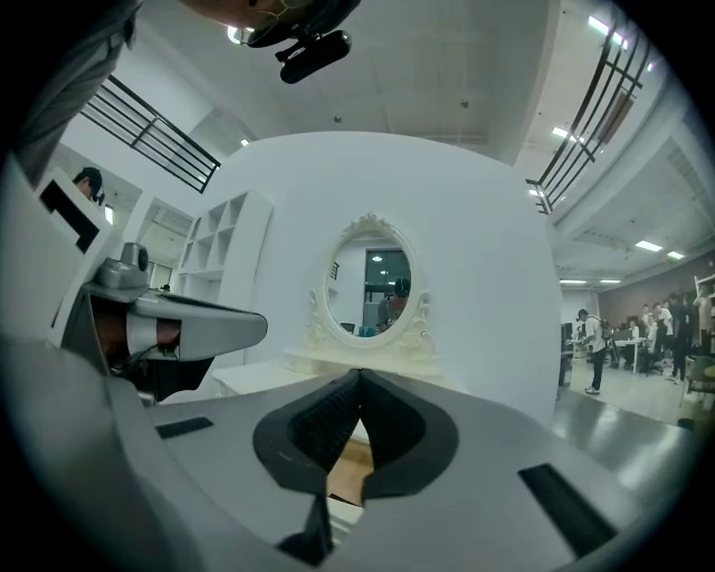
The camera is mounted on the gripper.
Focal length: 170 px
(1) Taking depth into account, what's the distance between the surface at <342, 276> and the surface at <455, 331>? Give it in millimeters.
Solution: 638 mm
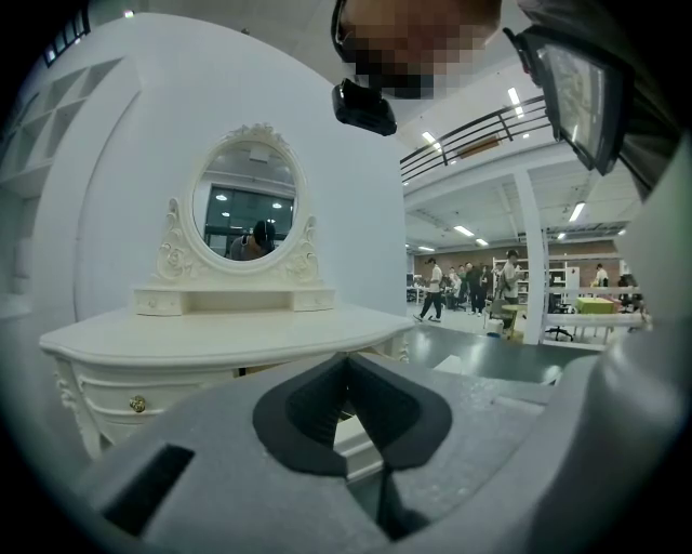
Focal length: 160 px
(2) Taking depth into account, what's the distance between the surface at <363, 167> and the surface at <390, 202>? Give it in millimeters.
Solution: 310 mm
